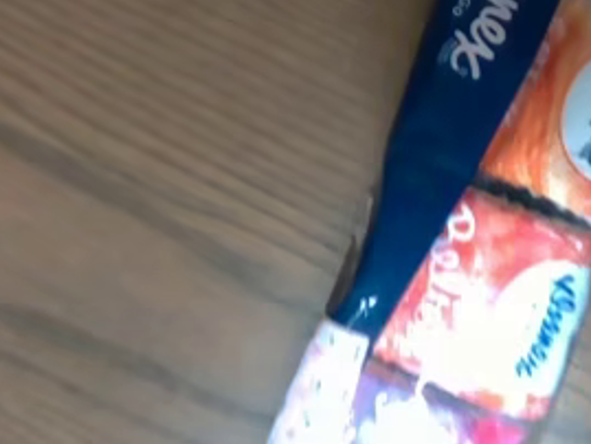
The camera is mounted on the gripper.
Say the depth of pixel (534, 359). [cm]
17.6 centimeters.
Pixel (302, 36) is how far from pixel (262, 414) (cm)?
13.5 centimeters.
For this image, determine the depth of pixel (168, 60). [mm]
262 millimeters.
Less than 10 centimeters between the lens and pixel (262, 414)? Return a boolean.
False
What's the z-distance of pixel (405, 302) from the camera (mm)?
183 millimeters.
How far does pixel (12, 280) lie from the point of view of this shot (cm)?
28.5 centimeters.
